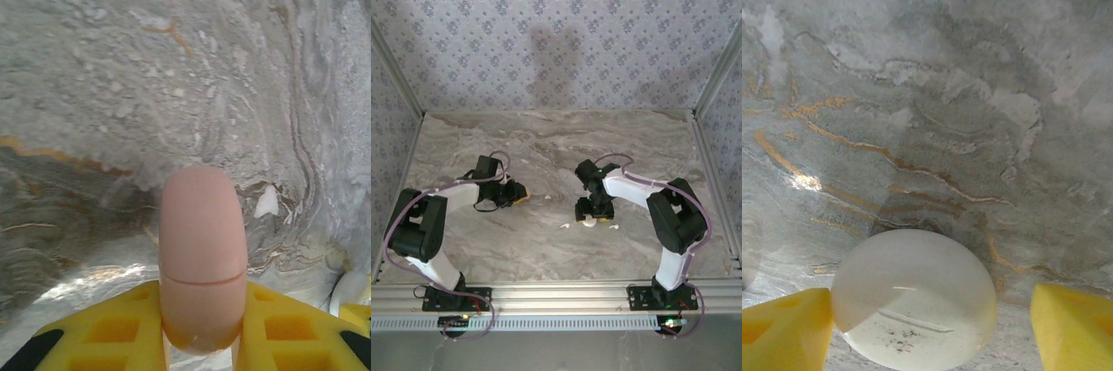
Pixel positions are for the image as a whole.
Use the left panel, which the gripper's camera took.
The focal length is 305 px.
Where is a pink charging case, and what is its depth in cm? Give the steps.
Position in the image: (202, 247)
Opposite edges: (203, 165), (203, 352)
Size in the image = 352 - 165 = 187 px
True size ~ 4.3 cm
Distance = focal length * true size / size in the image = 305 * 4.3 / 187 = 7.0 cm
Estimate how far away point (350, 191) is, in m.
0.238
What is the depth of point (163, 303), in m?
0.067
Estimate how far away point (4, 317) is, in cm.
8.7
